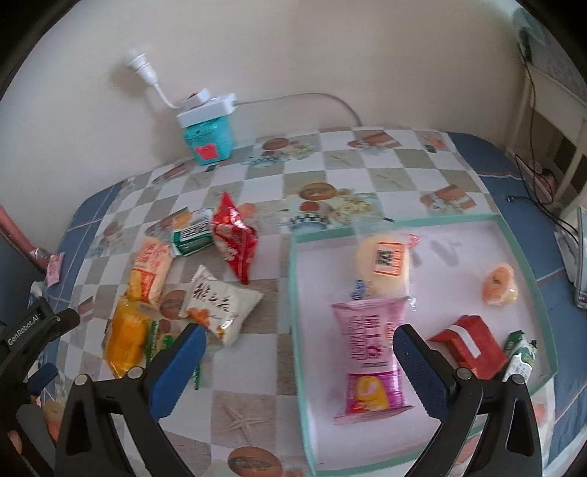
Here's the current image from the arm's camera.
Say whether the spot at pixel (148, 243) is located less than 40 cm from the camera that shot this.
Yes.
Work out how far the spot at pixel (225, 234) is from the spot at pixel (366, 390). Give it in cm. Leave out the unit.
19.3
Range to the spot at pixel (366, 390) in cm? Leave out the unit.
14.2
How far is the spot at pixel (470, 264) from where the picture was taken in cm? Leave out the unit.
21.7
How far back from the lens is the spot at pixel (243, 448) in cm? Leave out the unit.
15.2
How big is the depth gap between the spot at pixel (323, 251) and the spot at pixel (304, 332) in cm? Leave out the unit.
4.5
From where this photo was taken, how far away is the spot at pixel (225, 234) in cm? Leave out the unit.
22.2
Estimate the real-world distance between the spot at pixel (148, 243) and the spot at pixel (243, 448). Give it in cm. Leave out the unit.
28.3
